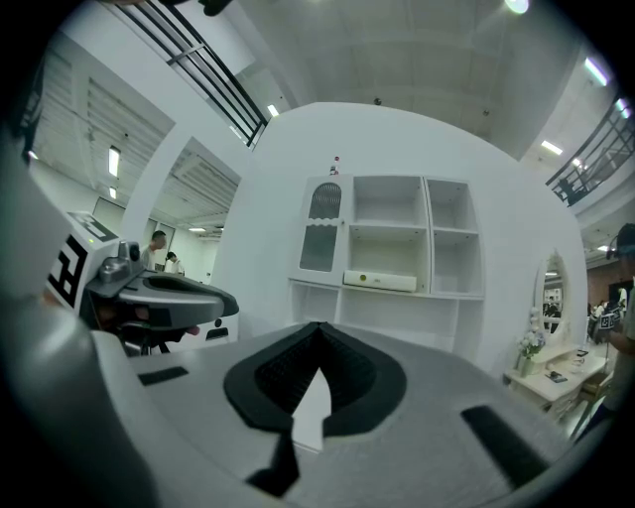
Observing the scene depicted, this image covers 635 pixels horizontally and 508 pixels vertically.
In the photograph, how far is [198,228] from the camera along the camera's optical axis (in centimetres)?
465.2

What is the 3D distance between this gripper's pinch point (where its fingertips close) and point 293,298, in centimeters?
75.1

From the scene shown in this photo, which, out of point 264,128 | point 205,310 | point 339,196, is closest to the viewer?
point 205,310

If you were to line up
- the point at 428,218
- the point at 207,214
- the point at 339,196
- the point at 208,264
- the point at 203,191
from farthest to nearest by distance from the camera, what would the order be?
1. the point at 208,264
2. the point at 207,214
3. the point at 203,191
4. the point at 339,196
5. the point at 428,218

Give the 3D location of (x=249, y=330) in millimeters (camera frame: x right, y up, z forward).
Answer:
(-576, -671, 1090)

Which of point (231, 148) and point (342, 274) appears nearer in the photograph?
point (342, 274)

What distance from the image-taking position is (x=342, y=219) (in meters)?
0.77

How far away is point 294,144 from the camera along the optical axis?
148.1 centimetres

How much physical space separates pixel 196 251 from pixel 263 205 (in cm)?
581.4

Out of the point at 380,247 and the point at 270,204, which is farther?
the point at 270,204

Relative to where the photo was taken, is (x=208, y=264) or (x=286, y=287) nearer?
(x=286, y=287)

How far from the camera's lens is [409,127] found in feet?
3.49

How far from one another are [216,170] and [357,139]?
1794mm

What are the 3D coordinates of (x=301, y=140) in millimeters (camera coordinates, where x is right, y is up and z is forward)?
(-202, 1236, 1462)

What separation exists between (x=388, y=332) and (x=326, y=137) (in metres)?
1.78

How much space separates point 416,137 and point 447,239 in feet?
3.35

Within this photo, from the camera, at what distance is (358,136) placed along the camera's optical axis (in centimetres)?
120.4

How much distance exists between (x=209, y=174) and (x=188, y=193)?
1.26 m

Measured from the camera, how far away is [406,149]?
3.320 feet

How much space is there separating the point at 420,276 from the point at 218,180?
276.3cm

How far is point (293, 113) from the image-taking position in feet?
5.81

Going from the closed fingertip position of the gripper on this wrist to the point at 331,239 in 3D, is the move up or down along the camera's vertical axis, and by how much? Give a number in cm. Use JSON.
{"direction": "up", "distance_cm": 10.7}

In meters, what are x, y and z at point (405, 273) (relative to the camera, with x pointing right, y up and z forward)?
(0.513, -0.139, 0.816)

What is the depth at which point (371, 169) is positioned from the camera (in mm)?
1063

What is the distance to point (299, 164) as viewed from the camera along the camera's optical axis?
134.7cm

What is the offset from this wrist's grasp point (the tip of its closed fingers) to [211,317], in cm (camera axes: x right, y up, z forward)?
(-9.8, -1.3, 1.5)

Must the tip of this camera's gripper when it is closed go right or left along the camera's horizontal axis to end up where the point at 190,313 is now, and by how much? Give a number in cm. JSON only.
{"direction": "left", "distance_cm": 10.7}
